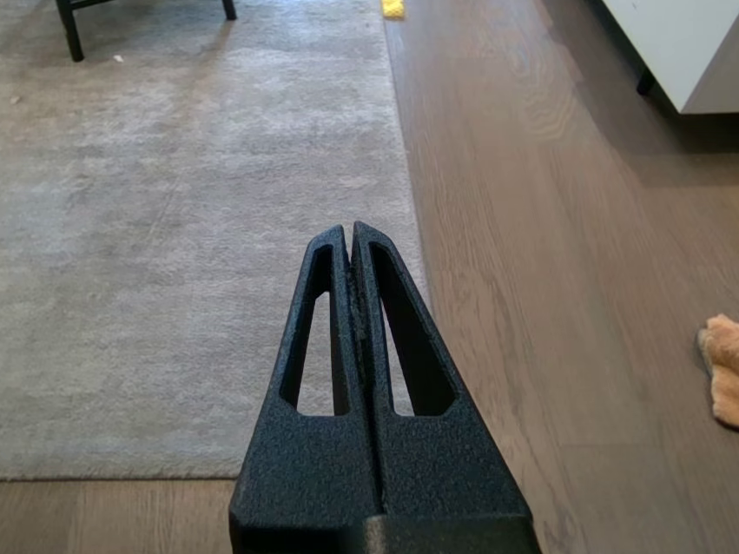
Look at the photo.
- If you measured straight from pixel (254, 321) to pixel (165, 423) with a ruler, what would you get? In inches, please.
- A string stretched from pixel (254, 321) to pixel (165, 423) would measure 7.9 in.
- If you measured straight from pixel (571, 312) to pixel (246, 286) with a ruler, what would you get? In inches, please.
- A string stretched from pixel (571, 312) to pixel (246, 286) would measure 20.3 in.
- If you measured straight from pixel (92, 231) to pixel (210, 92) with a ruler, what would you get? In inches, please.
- A string stretched from pixel (92, 231) to pixel (210, 92) would measure 17.4 in.
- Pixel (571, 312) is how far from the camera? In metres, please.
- The estimated depth of pixel (571, 312) from the camera is 0.915 m.
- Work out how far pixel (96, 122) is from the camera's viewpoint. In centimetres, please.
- In this image, the depth of pixel (96, 122) is roughly 112.3 cm.
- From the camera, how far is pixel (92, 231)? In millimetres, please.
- The depth of pixel (92, 231) is 943 mm.
